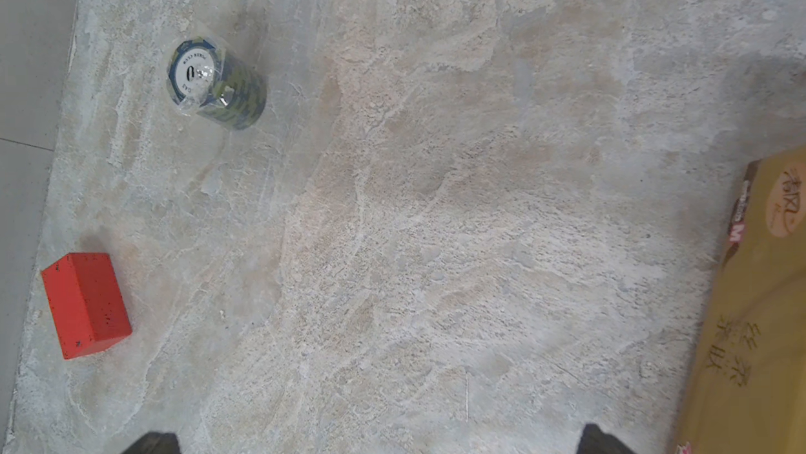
Which side of the camouflage-patterned roll, left or right from the camera's view, is farther from the red block at (81,284) for a hand to reach in? Answer: right
To crop this photo so the camouflage-patterned roll stays in but the red block at (81,284) is cut off, which side should I trim from, right or left? Answer: left
If the photo were flipped upside down, which of the camouflage-patterned roll or the red block at (81,284) would end up nearer the top edge? Answer: the red block
